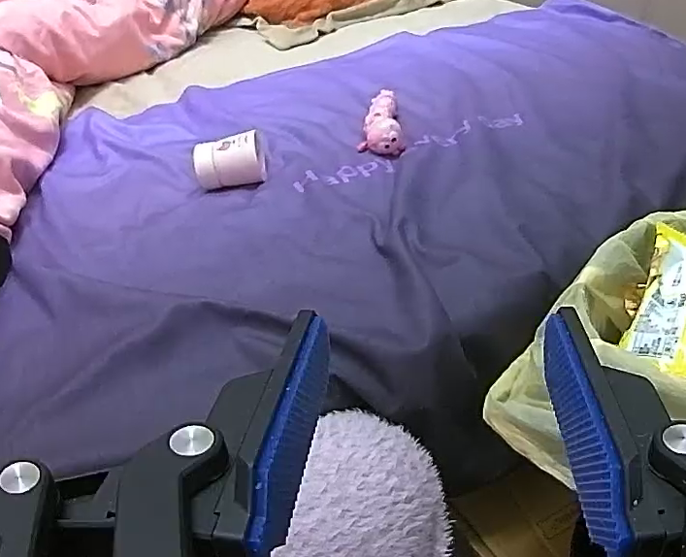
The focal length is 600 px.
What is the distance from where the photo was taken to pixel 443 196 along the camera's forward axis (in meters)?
0.507

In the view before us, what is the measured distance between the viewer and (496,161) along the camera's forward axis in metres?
0.544

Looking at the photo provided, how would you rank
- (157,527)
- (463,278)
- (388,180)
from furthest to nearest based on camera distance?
(388,180)
(463,278)
(157,527)

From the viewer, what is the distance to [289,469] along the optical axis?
0.097 metres

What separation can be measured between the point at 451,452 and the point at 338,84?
0.547 metres

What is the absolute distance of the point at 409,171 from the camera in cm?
54.3

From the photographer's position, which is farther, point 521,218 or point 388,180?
point 388,180

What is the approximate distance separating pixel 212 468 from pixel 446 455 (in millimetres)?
334

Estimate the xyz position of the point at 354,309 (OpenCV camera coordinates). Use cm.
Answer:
(0.8, 2.1, 41.1)

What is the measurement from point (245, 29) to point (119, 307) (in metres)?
0.877

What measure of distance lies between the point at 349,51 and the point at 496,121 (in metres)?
0.390

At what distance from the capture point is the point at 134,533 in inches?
2.88

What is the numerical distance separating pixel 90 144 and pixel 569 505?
26.46 inches

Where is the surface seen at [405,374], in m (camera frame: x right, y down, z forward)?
(0.038, 0.060, 0.371)

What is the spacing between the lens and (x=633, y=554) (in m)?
0.070

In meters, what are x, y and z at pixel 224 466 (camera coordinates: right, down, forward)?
(-0.019, 0.029, 0.089)

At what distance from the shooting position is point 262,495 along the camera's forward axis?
85 millimetres

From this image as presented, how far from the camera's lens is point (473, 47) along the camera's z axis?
2.776ft

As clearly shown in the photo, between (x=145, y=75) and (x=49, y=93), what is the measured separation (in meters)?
0.294

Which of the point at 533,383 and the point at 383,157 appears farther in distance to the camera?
the point at 383,157

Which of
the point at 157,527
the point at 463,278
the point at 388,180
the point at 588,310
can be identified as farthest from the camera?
the point at 388,180

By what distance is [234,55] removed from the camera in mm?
992

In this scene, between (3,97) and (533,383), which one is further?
(3,97)
